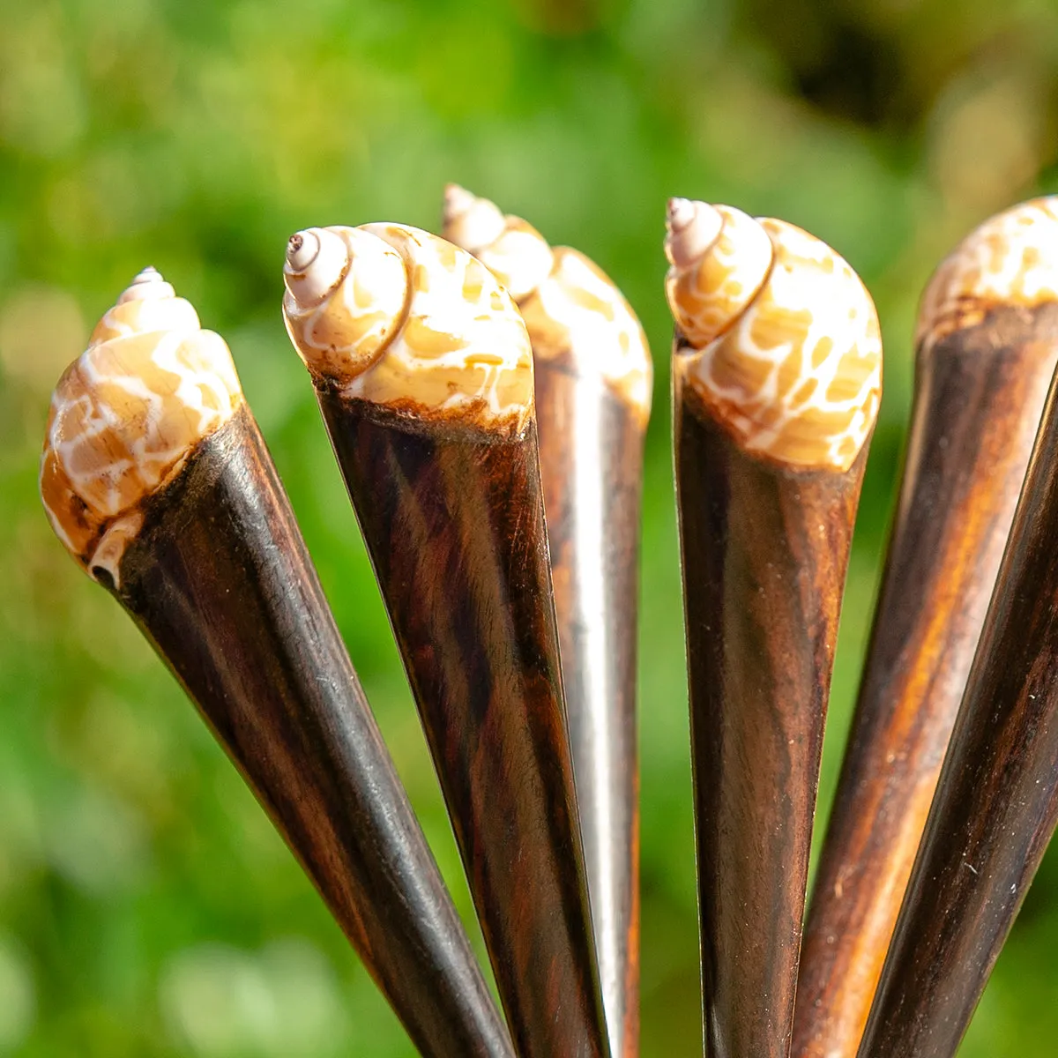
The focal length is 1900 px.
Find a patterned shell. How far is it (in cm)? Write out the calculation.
Pixel: (129, 418)
Opposite edges: (72, 555), (183, 301)
Size in the image = √((183 - 72)² + (555 - 301)²) = 277 px
Actual size ≈ 2.0 cm
Distance from the camera = focal length · actual size / size in the image = 1900 · 2.0 / 277 = 13.7 cm
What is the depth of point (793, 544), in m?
0.145
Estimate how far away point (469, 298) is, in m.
0.133
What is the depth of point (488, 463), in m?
0.137
